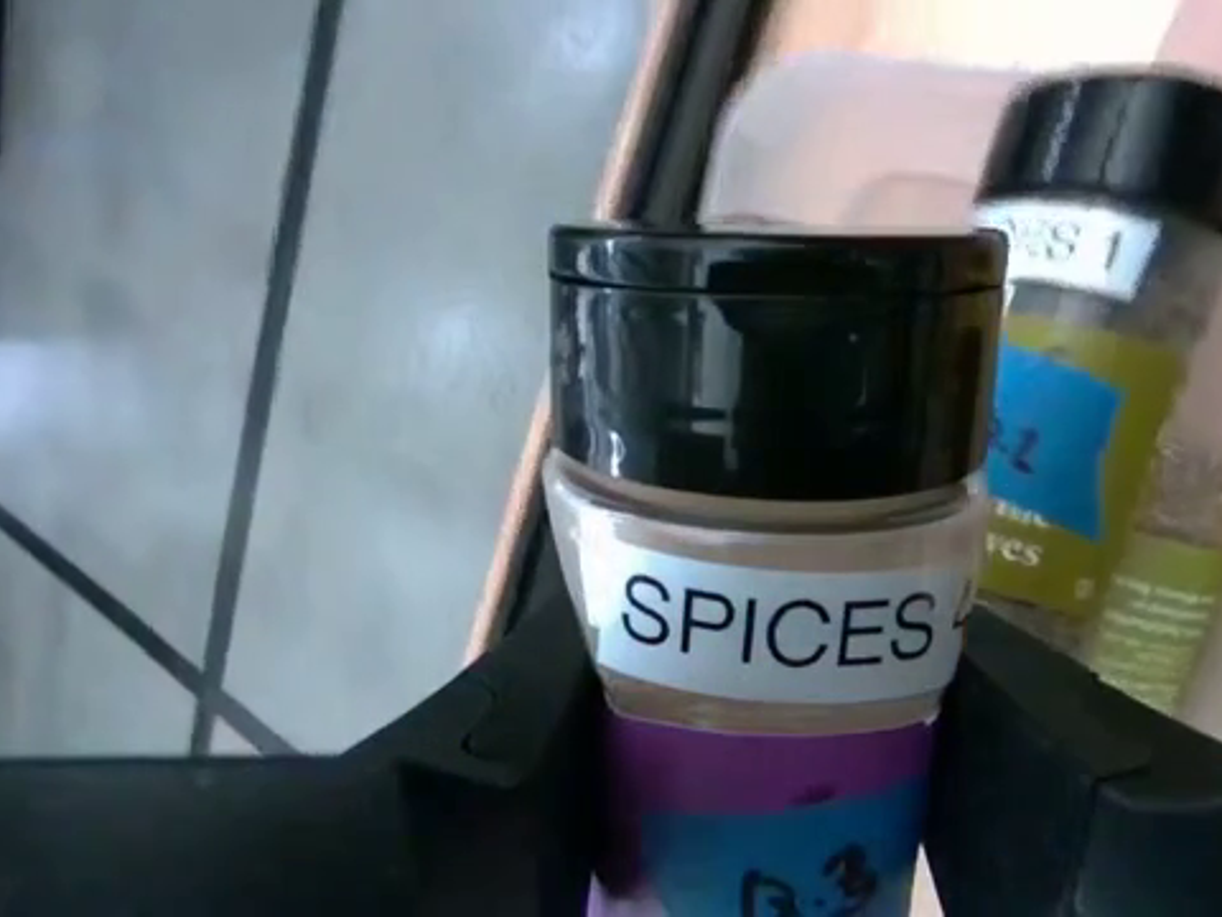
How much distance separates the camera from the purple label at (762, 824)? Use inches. 2.8 inches
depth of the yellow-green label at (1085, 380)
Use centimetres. 13.0 centimetres
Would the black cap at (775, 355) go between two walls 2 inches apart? Yes
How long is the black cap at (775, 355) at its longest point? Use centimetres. 3.7 centimetres
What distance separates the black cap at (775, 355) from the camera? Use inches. 2.4 inches
